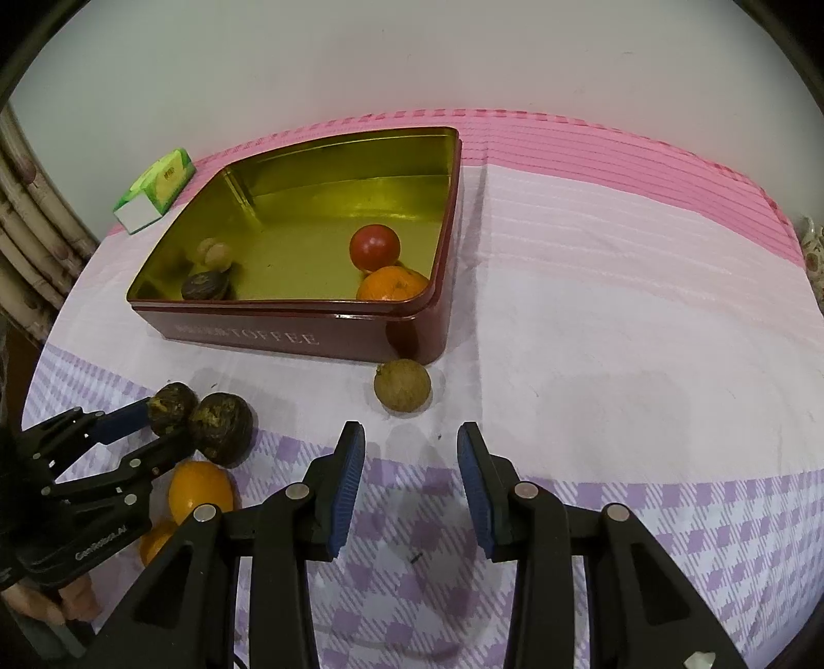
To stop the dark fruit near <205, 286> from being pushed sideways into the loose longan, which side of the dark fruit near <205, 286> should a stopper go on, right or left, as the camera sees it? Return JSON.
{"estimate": "right"}
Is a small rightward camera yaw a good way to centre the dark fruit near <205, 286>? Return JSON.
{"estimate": "no"}
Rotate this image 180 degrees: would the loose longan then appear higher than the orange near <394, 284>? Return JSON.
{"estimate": "yes"}
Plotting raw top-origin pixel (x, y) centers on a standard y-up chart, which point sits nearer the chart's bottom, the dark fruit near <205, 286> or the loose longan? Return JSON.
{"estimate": "the dark fruit"}
